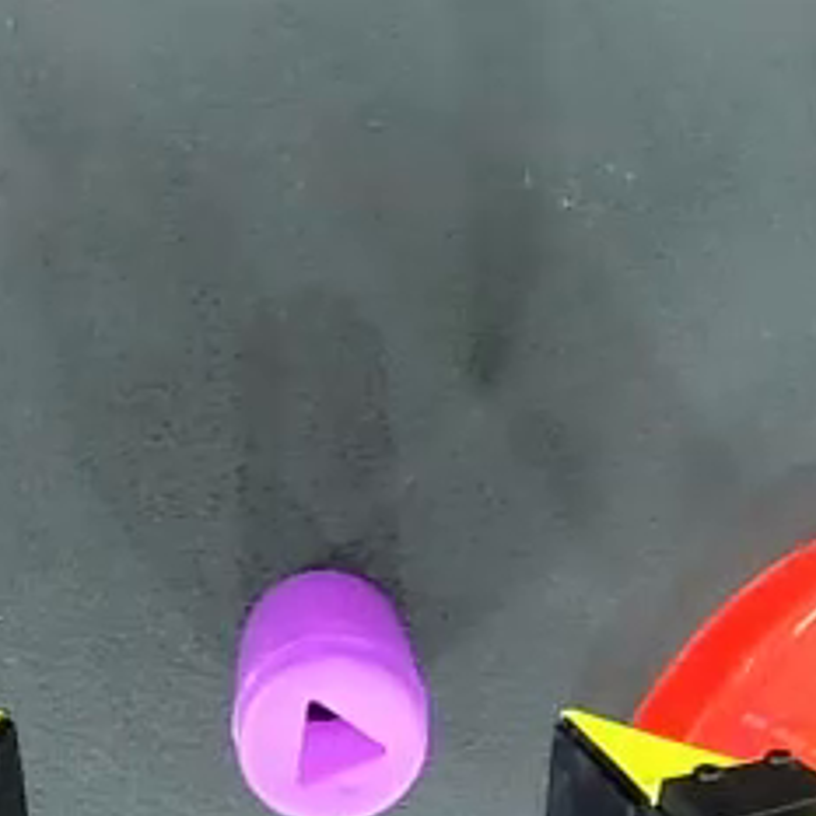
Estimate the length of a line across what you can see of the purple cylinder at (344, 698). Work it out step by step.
Real size: about 3.0 cm
Opposite edges: (232, 698), (429, 698)
Apparent size = 429 - 232 = 197 px
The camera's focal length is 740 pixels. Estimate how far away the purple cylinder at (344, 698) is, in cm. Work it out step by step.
Distance = focal length * real size / apparent size = 740 * 3.0 / 197 = 11.3 cm
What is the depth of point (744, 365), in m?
0.16
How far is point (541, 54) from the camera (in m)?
0.15
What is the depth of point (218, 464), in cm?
15.5
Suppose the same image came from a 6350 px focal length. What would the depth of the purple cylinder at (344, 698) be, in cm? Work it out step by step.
Distance = focal length * real size / apparent size = 6350 * 3.0 / 197 = 96.7 cm
